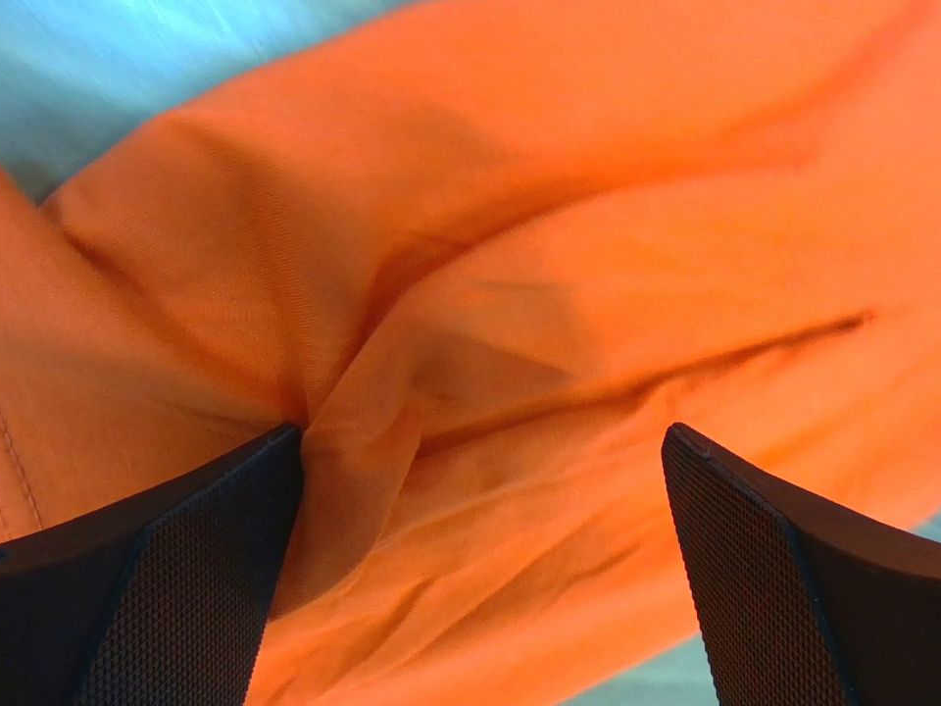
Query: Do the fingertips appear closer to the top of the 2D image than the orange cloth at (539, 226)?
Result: nope
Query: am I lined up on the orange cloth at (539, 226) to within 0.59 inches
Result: nope
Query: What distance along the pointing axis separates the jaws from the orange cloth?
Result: 1.7 inches
